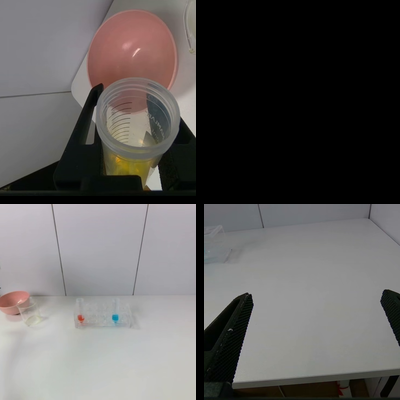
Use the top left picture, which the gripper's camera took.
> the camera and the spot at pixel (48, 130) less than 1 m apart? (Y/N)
Y
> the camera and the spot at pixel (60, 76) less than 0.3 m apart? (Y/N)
N
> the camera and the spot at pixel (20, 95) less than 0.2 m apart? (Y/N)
N
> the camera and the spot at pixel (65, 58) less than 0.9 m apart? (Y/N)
Y
